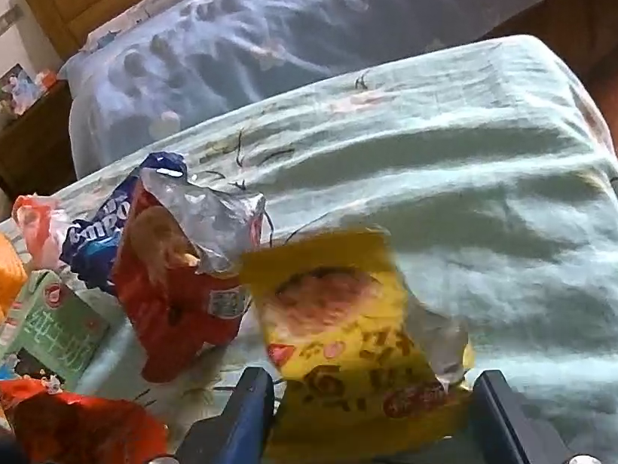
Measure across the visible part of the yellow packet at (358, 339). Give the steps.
Physical span ≈ 6.0 cm
Opposite edges: (342, 232), (377, 455)
Span in pixels = √((377 - 342)² + (455 - 232)²) = 226 px
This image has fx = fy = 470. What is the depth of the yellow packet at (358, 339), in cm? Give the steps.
Distance from the camera = focal length · physical span / span in pixels = 470 · 6.0 / 226 = 12.5 cm
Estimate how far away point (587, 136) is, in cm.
18.1
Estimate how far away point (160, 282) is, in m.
0.159
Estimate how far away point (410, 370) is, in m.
0.108
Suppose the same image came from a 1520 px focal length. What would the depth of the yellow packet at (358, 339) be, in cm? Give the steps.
Distance from the camera = focal length · physical span / span in pixels = 1520 · 6.0 / 226 = 40.4 cm
